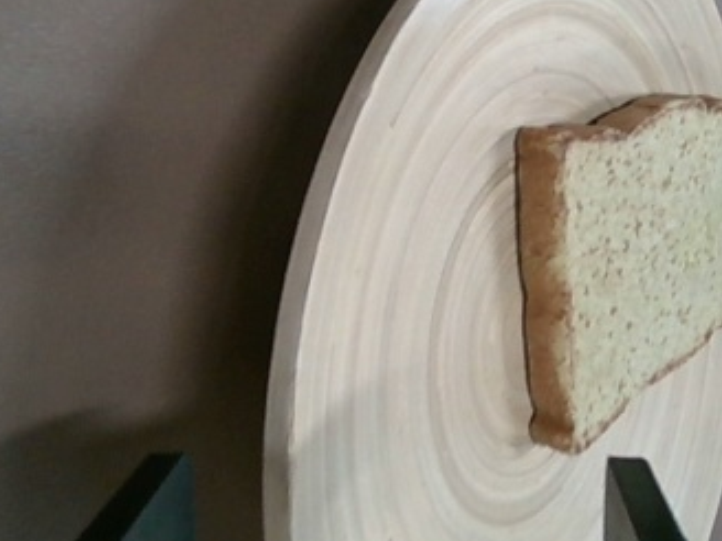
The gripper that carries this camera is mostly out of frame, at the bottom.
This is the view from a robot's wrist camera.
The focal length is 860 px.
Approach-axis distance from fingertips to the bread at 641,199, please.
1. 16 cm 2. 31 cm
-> 1
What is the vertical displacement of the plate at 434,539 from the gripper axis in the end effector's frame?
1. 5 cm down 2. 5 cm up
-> 1
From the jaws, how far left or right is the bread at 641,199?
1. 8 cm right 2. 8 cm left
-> 1
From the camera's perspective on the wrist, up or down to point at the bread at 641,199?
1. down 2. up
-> 2
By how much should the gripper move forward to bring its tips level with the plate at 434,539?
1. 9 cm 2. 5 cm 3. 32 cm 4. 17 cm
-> 1
